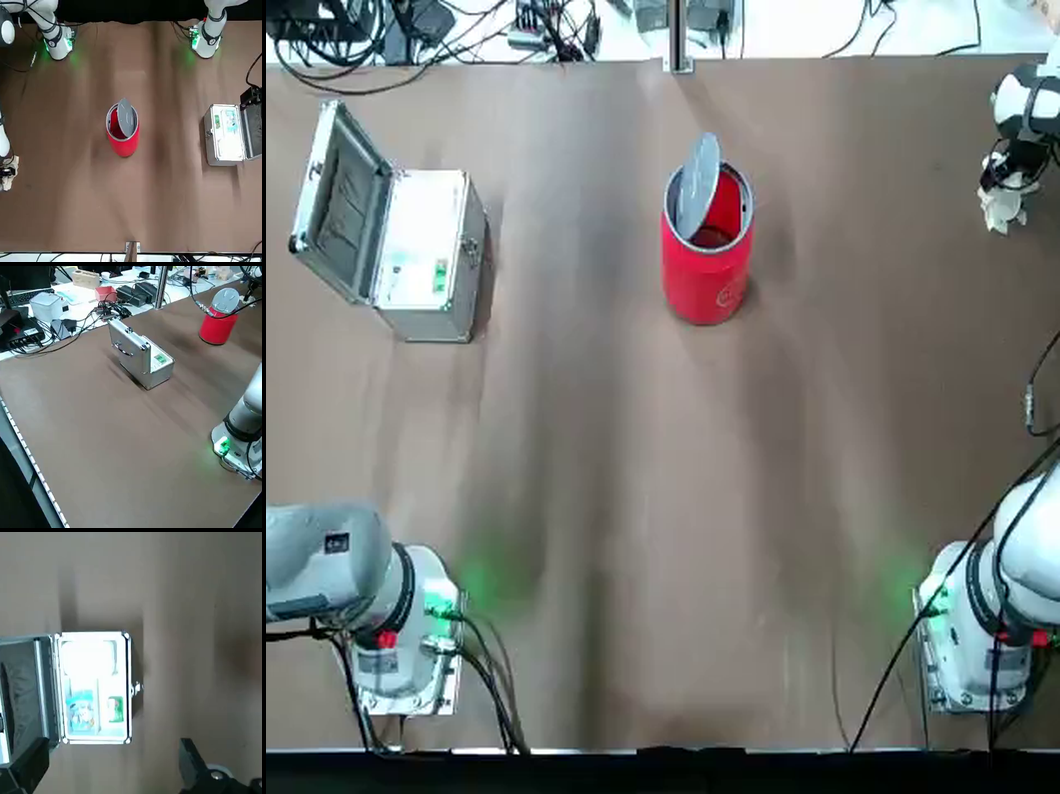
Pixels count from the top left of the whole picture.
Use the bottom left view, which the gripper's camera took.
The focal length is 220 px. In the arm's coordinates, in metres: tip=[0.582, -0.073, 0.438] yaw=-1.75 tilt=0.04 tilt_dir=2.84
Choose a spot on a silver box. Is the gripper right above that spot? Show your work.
Silver box: at (93, 686)
Where the gripper would land: (126, 666)
Offset right in the picture ≈ -0.078 m
Offset up in the picture ≈ -0.050 m
Picture right, in the arm's axes = (cos(yaw), sin(yaw)) = (cos(-1.75), sin(-1.75)) = (-0.178, -0.984)
Picture up, in the arm's axes = (-sin(yaw), cos(yaw)) = (0.984, -0.178)
Move = offset right × picture right + offset up × picture up = -0.078 × (-0.178, -0.984) + (-0.050) × (0.984, -0.178) = (-0.035, 0.086) m
New position = tip + move = (0.582, -0.073) + (-0.035, 0.086) = (0.547, 0.013) m
Distance to move = √((-0.035)² + 0.086²) = 0.093 m
Lined up (within 0.02 m)? 0.093 ≥ 0.02, so no
